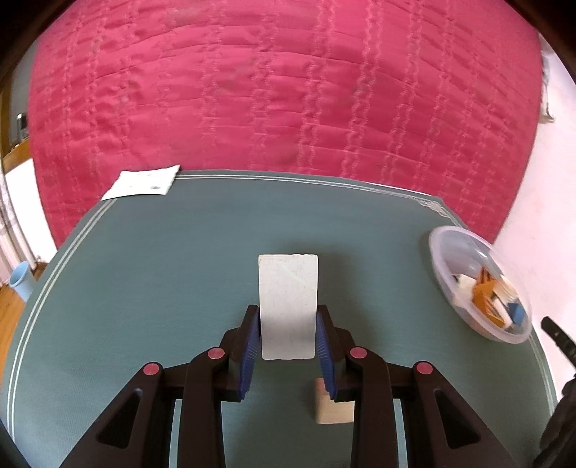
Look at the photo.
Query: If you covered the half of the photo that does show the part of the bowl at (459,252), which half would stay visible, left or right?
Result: left
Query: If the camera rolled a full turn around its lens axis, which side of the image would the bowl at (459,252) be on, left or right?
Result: right
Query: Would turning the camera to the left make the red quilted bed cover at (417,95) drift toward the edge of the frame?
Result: yes
